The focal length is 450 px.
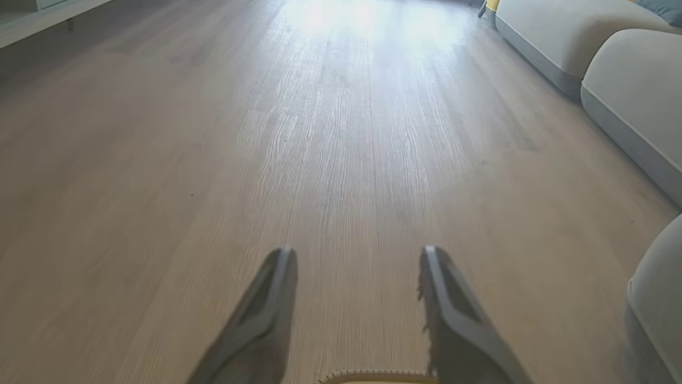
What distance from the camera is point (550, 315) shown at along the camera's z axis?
0.777 metres

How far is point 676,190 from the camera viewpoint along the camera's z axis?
1095 mm

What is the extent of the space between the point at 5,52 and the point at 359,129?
1164 mm

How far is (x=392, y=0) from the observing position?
9.639 feet

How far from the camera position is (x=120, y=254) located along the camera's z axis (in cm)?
79.1

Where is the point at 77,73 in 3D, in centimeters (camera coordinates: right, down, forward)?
(-79.1, -35.6, 139.1)

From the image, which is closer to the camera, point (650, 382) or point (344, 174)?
point (650, 382)

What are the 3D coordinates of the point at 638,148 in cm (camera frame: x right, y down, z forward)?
(87.1, -13.0, 124.6)

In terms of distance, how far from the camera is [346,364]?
646 millimetres

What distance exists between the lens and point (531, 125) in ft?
4.917

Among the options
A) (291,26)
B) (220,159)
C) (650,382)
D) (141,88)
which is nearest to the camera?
(650,382)

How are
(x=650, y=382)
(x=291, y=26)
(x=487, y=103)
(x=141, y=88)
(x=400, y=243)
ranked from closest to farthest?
(x=650, y=382)
(x=400, y=243)
(x=141, y=88)
(x=487, y=103)
(x=291, y=26)

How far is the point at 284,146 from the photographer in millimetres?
1171

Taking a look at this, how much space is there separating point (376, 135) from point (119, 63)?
0.874 m

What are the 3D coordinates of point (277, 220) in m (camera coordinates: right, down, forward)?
(-0.129, 0.058, 0.916)

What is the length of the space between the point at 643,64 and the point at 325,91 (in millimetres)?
986

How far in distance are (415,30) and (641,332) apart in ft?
6.714

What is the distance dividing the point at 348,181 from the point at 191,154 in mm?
379

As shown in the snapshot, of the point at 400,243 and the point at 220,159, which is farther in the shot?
the point at 220,159

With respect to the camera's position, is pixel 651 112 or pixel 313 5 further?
pixel 313 5

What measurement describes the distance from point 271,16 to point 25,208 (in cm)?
161.3

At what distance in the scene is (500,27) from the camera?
8.122ft

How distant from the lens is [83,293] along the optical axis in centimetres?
71.2
